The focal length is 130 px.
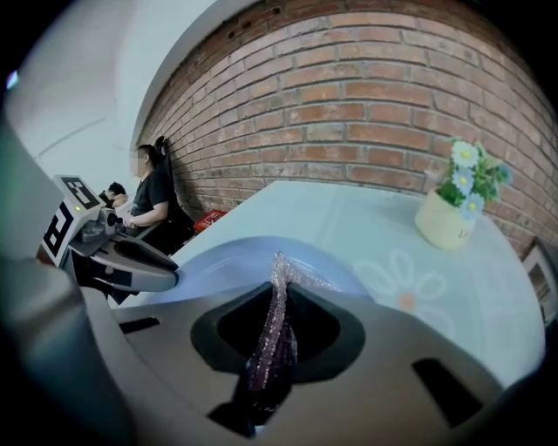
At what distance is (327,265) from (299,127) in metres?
0.398

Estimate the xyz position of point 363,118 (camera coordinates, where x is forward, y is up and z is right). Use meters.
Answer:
(0.261, 0.264, 0.216)

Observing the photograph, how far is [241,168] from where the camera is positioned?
55.4cm

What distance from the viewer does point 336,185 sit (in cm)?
38.3

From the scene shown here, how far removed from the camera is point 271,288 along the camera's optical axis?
99 mm

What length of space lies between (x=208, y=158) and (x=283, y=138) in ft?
1.514

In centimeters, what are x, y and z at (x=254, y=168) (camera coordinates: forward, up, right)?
(52.2, 21.4, -10.9)

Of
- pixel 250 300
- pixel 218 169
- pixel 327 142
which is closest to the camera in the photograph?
pixel 250 300

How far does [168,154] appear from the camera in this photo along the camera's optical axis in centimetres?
68.4

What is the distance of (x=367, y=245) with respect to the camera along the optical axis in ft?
0.606

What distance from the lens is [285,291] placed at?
0.333ft

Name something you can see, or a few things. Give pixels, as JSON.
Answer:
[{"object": "sparkly purple scrubber", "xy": [273, 348]}]

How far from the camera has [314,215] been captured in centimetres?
27.2

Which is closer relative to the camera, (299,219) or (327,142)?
(299,219)

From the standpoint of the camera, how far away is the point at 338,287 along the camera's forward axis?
12.2 centimetres

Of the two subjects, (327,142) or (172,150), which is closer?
(327,142)

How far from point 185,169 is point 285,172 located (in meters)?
0.813

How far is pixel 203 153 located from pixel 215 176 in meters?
0.146
